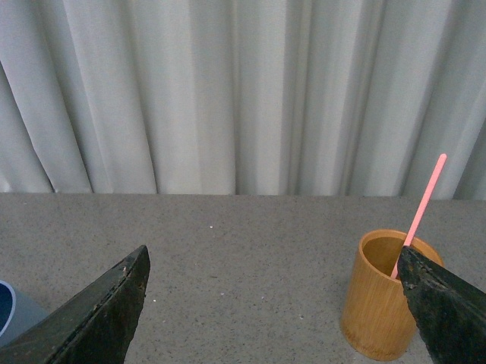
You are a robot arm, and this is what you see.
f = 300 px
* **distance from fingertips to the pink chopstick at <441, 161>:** 303 mm
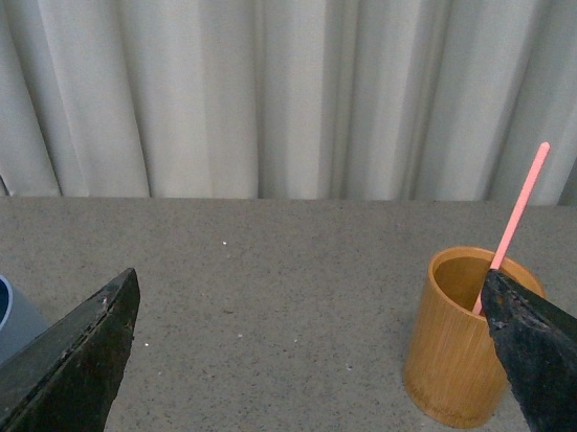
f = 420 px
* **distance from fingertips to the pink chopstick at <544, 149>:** 303 mm
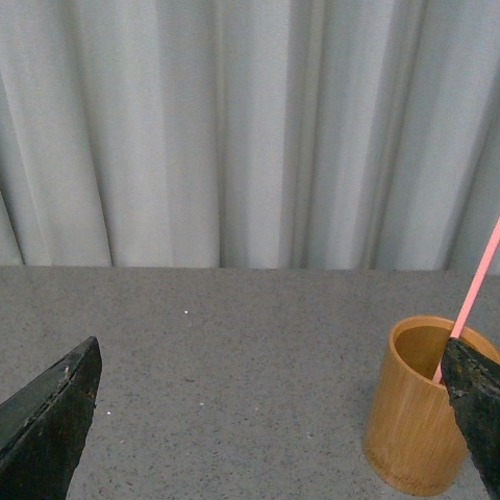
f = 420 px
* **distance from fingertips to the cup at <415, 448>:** 288 mm
